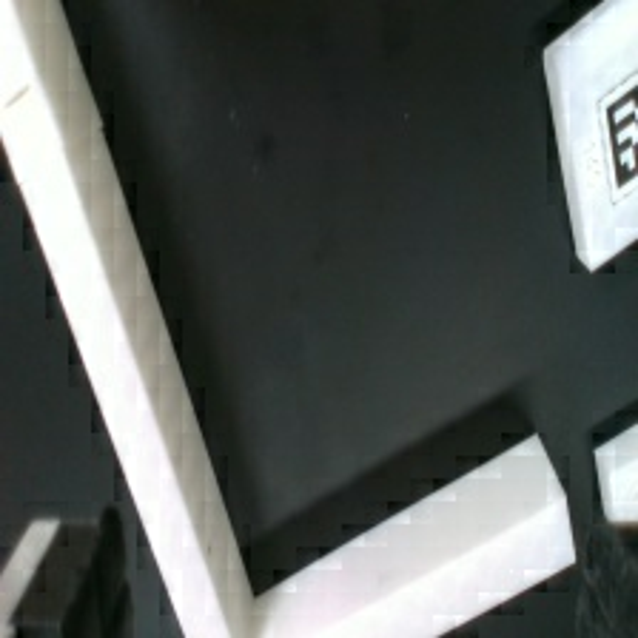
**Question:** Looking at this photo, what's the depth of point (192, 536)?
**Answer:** 19.4 cm.

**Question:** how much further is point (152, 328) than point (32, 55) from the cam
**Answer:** 3.6 cm.

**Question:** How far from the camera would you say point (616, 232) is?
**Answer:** 18.3 cm.

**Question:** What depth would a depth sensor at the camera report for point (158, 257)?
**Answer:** 20.1 cm.

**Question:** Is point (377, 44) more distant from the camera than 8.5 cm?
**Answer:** Yep.

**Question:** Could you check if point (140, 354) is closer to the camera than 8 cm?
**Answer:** Nope.

